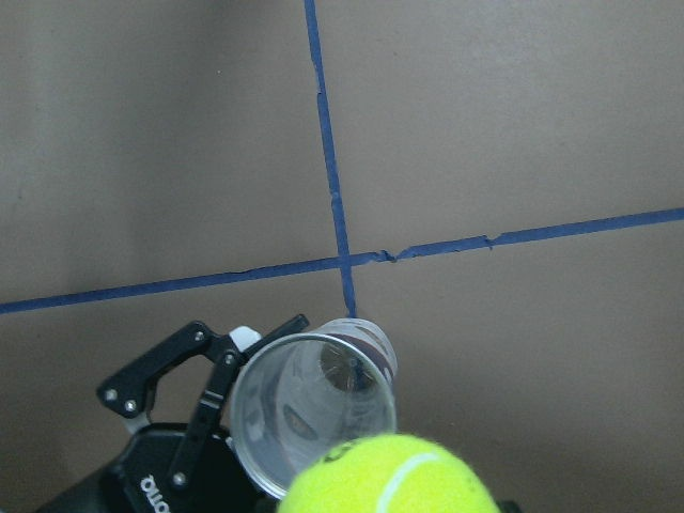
<question>Estimate depth: the spot at [658, 403]. In centimeters, please.</question>
<answer>Roughly 39.2 centimetres</answer>
<question>Which is the far one, the spot at [663, 388] or the spot at [137, 94]?</question>
<answer>The spot at [137, 94]</answer>
<question>How far into the scene is the spot at [429, 98], counting from the camera, in centimeters?</question>
<answer>Roughly 44.9 centimetres</answer>
<question>Tell me the distance between the spot at [563, 74] and the spot at [429, 98]. In centimeters, please.</question>
<answer>Roughly 11.8 centimetres</answer>
<question>Please tell me the depth of the spot at [563, 74] as seen from the camera. In centimeters, please.</question>
<answer>Roughly 43.4 centimetres</answer>
<question>What depth does the camera see the spot at [241, 133] at, in centimeters?</question>
<answer>Roughly 47.2 centimetres</answer>
<question>How far does the camera sit from the spot at [87, 298], in centimeters?</question>
<answer>Roughly 47.5 centimetres</answer>
